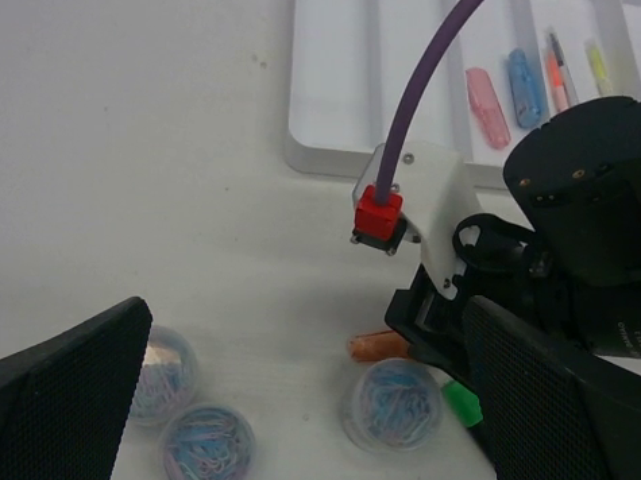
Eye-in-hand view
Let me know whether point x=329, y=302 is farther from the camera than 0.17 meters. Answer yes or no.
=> Yes.
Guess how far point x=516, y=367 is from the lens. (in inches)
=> 4 inches.
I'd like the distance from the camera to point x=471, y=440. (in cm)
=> 38 centimeters.
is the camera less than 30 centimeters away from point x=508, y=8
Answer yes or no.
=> No.
